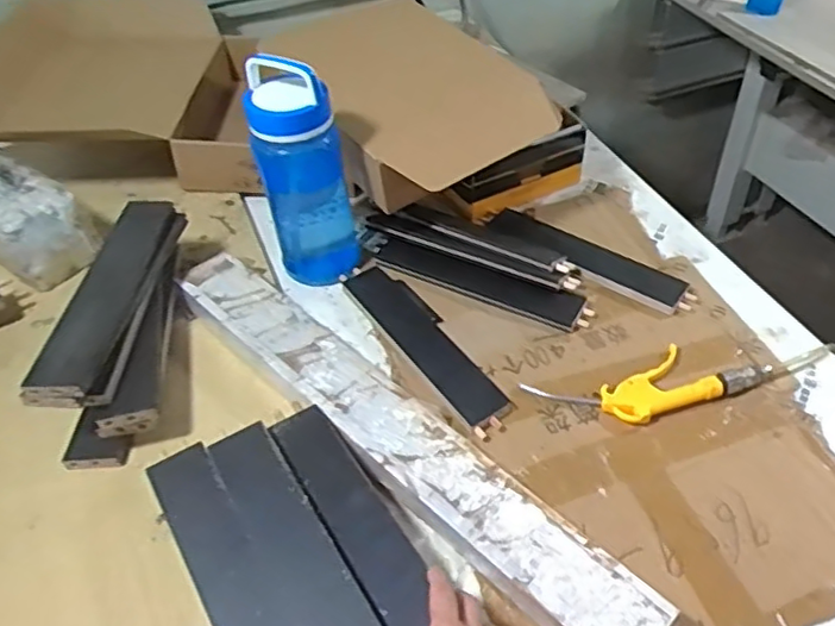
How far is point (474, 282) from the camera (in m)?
0.922
